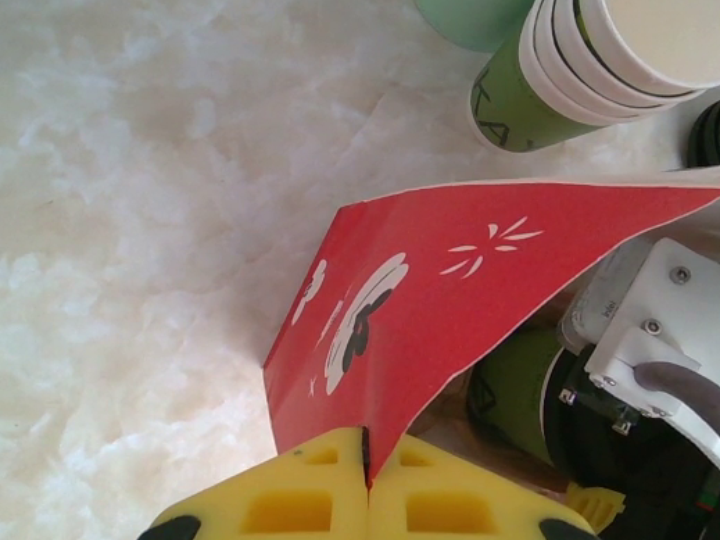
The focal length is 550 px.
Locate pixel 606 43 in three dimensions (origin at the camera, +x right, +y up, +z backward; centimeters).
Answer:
(10.3, 9.4, -22.3)

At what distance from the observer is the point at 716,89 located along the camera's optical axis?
1.373ft

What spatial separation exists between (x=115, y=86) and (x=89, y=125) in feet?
0.093

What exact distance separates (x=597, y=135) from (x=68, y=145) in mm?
354

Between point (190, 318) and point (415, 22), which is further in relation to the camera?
point (415, 22)

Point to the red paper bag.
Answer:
(458, 283)

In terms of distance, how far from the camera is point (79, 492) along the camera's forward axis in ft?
1.001

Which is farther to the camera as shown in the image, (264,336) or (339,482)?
(264,336)

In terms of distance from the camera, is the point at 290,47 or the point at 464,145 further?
the point at 464,145

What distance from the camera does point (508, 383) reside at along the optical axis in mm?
283

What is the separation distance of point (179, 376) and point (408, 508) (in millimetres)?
276

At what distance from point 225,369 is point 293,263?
0.249 ft

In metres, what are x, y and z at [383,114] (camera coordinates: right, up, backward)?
(0.016, 0.103, -0.360)

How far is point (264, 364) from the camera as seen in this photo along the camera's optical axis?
32.9 centimetres

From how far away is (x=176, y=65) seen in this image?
13.07 inches

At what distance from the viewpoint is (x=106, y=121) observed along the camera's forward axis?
321 mm

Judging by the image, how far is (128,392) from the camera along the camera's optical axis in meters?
0.314

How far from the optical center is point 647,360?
160 mm
